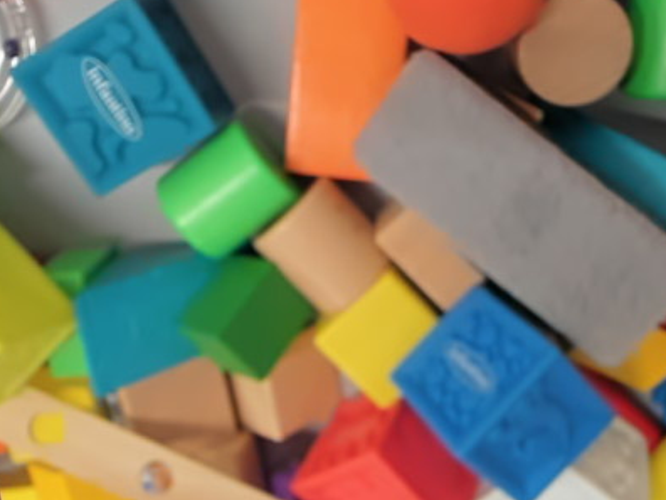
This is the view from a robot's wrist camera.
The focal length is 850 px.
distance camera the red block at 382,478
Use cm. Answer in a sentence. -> From where the picture was taken, the red block at 382,478 is about 34.1 cm away.
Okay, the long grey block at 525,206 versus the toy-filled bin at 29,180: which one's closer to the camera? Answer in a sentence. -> The nearer to the camera, of the long grey block at 525,206 and the toy-filled bin at 29,180, is the long grey block.
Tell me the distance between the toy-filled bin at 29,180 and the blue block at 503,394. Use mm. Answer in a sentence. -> The 3D distance between the toy-filled bin at 29,180 and the blue block at 503,394 comes to 225 mm.
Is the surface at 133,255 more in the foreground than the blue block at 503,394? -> no
